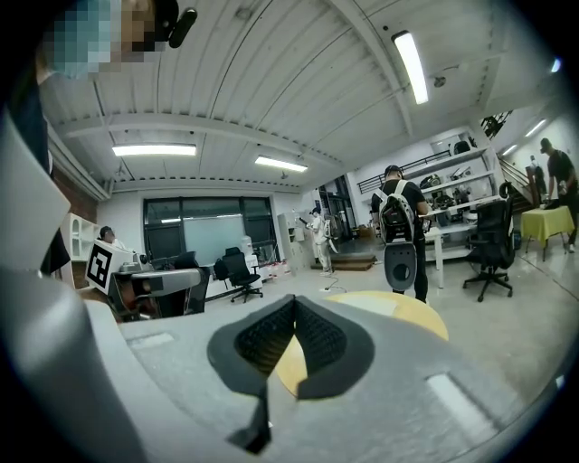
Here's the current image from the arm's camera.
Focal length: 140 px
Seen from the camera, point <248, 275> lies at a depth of 10 feet.
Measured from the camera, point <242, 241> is 11 feet away.
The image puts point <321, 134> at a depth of 8 feet.
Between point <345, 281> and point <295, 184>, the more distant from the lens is point <295, 184>.
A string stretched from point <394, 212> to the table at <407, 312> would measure 3 feet.
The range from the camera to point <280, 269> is 12 feet.
